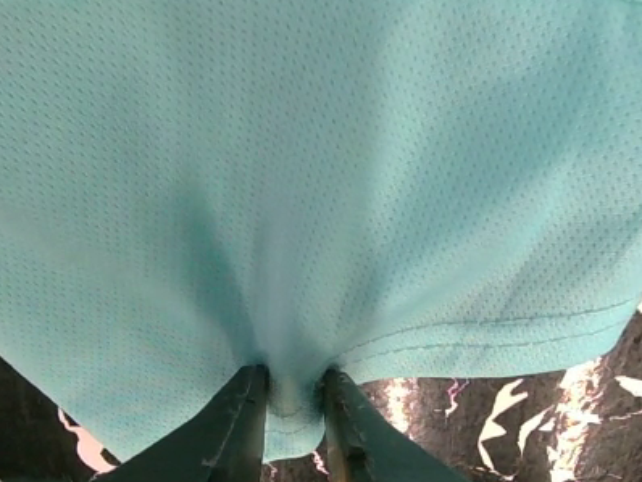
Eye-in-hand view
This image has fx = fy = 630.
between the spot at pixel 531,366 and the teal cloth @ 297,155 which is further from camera It's the spot at pixel 531,366.
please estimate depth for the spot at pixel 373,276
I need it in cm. I'd say 12.8 centimeters.
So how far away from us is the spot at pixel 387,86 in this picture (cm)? Roughly 11.0 centimeters.
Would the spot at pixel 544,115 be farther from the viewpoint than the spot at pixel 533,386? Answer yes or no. no
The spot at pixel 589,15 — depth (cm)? Roughly 10.8 centimeters.
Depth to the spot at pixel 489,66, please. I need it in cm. Its depth is about 11.0 centimeters.
